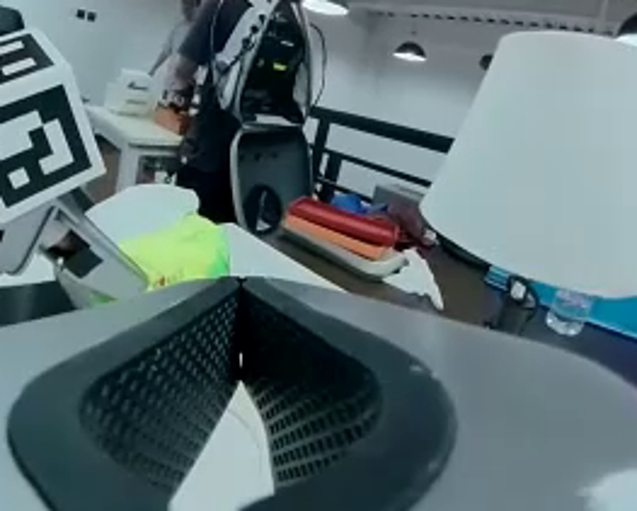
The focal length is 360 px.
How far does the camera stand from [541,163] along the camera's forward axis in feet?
0.801

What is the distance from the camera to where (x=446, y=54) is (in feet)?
15.843

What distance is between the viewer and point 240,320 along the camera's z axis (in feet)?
0.371

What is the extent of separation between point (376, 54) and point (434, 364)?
5.948 metres

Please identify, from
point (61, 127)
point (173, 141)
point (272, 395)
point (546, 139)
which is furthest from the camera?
point (173, 141)

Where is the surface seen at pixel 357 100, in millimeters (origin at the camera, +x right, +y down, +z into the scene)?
(662, -2282, 5282)

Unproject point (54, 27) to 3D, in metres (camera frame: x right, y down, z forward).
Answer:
(-2.508, -1.978, 2.393)

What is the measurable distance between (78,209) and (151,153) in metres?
1.175

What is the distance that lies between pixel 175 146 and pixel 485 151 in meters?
1.219

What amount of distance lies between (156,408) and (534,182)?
26.1cm

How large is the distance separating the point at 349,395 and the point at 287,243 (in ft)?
2.095

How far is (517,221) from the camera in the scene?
255 mm

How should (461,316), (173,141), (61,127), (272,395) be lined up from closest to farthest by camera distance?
(272,395) → (61,127) → (461,316) → (173,141)

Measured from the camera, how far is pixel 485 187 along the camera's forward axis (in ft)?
0.894

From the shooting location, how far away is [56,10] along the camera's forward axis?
2317 mm

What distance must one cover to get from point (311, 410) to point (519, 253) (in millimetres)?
211

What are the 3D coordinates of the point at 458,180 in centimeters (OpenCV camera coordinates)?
(11.5, -5.4, 29.5)

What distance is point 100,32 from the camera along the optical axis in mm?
2743

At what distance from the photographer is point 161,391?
0.083 meters

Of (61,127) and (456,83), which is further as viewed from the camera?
(456,83)

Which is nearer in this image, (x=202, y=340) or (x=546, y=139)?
(x=202, y=340)

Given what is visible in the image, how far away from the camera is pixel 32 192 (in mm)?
150

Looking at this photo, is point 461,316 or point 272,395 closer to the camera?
point 272,395
